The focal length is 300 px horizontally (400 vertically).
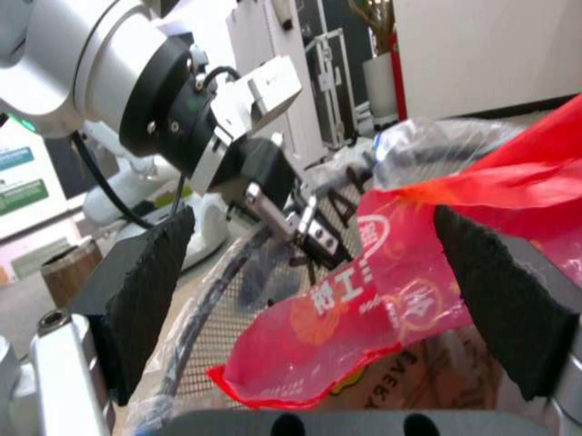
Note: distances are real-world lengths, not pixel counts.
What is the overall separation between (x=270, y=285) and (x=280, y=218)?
0.157ft

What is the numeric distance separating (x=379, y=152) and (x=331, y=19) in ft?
8.79

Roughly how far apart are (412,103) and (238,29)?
1.22 metres

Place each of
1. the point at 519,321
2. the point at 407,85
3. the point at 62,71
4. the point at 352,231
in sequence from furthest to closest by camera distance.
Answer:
the point at 407,85
the point at 352,231
the point at 62,71
the point at 519,321

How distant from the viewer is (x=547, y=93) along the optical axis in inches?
59.55

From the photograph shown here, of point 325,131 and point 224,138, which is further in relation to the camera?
point 325,131

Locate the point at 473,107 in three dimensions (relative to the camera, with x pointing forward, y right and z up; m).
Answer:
(1.741, 1.071, 0.485)

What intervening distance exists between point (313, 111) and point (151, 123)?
1939mm

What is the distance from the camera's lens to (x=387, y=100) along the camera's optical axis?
7.316ft

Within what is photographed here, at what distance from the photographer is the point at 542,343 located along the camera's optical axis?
0.07 metres

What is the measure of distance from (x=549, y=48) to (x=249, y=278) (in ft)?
6.28

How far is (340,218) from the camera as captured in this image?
22.9 cm

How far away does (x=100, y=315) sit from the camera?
0.07 meters

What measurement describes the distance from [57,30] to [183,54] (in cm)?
6.9

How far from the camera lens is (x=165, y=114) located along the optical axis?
0.633 feet

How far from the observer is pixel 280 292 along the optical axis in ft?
0.75

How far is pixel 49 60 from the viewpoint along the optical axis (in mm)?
177

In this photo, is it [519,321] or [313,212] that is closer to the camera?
[519,321]

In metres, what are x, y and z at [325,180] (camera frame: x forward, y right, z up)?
(0.225, 0.025, 0.021)

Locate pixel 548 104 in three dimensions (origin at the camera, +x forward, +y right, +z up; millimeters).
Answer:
(1506, 1310, 429)

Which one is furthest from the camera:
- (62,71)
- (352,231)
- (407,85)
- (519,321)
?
(407,85)

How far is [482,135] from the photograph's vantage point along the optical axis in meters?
0.19
